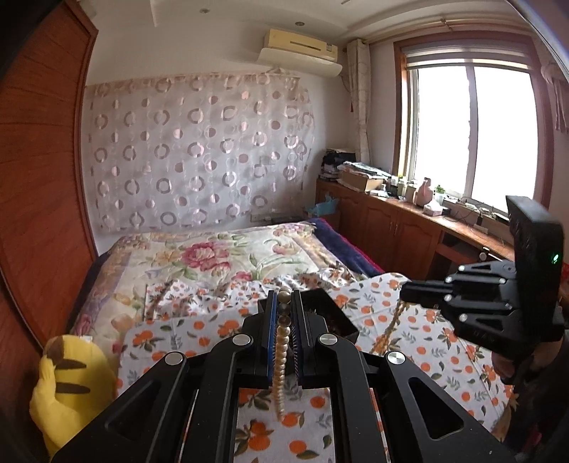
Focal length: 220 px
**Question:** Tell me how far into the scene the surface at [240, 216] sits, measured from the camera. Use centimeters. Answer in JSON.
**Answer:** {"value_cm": 222}

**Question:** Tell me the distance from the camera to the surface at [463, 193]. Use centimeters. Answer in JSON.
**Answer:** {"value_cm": 129}

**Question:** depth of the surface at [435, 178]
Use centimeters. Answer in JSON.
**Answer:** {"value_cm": 156}

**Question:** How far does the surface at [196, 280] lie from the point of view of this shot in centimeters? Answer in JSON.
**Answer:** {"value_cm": 94}

